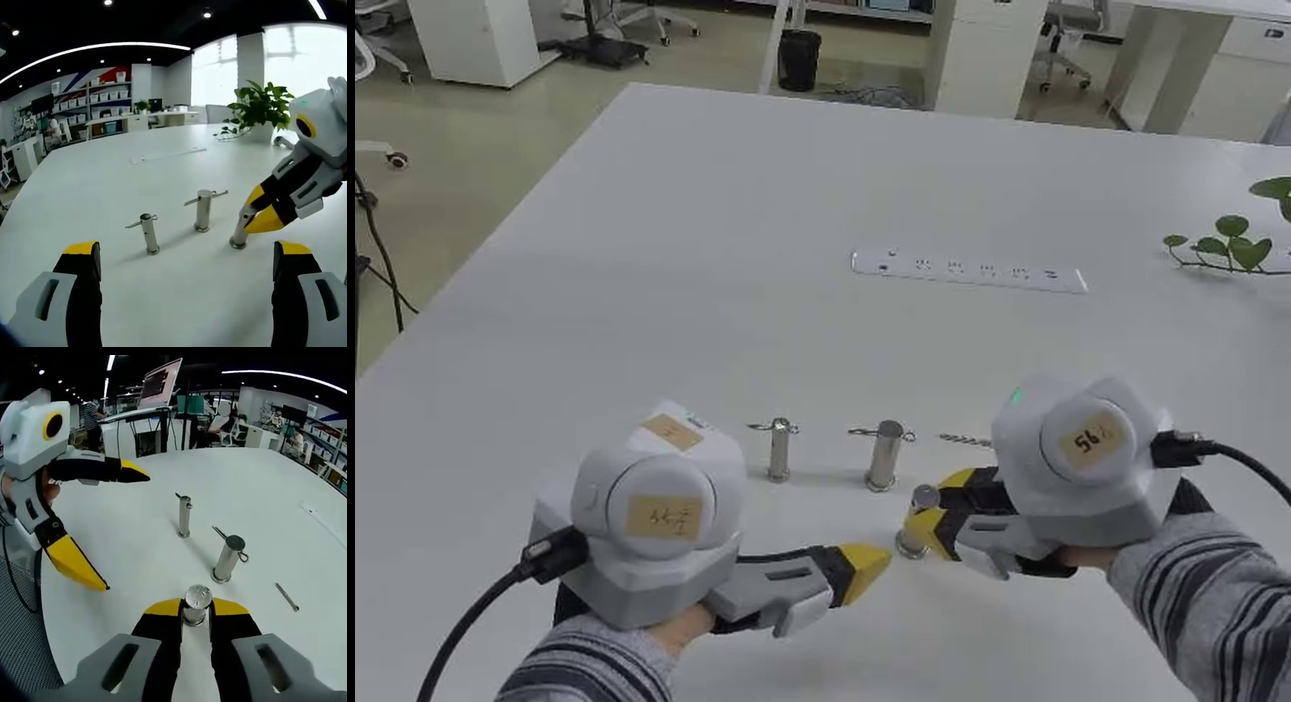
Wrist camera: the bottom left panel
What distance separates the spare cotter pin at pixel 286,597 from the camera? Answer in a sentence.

The photo places the spare cotter pin at pixel 286,597 at a depth of 14.3 cm.

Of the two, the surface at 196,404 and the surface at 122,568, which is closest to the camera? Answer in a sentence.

Of the surface at 196,404 and the surface at 122,568, the lower depth value goes to the surface at 122,568.

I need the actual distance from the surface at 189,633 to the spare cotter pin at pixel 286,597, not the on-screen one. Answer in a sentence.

Measured in 3D, the distance from the surface at 189,633 to the spare cotter pin at pixel 286,597 is 13.2 cm.

